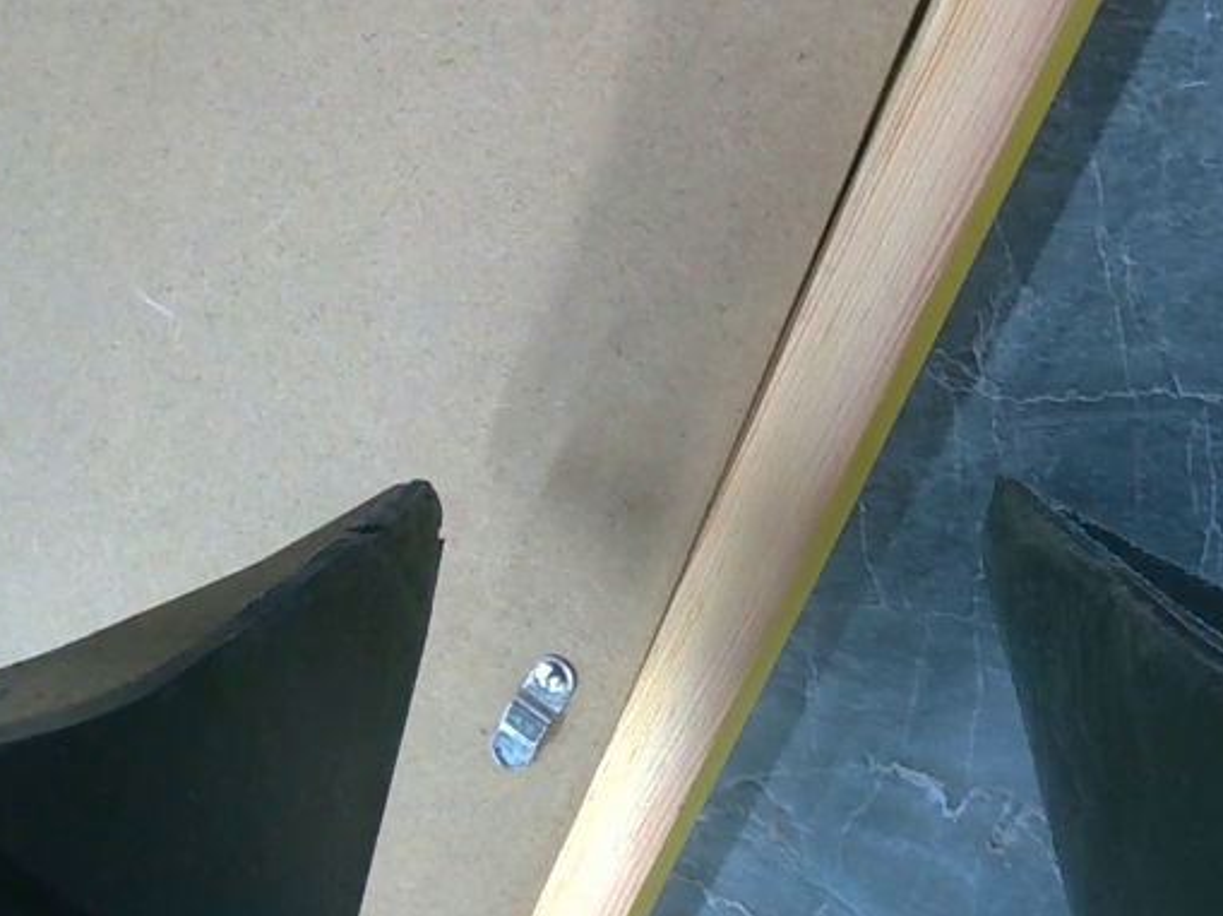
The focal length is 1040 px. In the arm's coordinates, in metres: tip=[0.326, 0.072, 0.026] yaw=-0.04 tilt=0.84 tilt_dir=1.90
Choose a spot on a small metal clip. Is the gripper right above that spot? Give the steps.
Small metal clip: at (534, 710)
Where the gripper would land: (736, 488)
Gap right in the image ≈ -0.038 m
Gap up in the image ≈ -0.042 m
Image right, in the arm's axes = (cos(yaw), sin(yaw)) = (cos(-0.04), sin(-0.04)) = (0.999, -0.040)
Image up, in the arm's axes = (-sin(yaw), cos(yaw)) = (0.040, 0.999)
Move = gap right × image right + gap up × image up = -0.038 × (0.999, -0.040) + (-0.042) × (0.040, 0.999) = (-0.040, -0.040) m
Goal = tip + move = (0.326, 0.072) + (-0.040, -0.040) = (0.286, 0.032) m
Distance to move = √((-0.040)² + (-0.040)²) = 0.057 m
Lined up (within 0.02 m)? 0.057 ≥ 0.02, so no
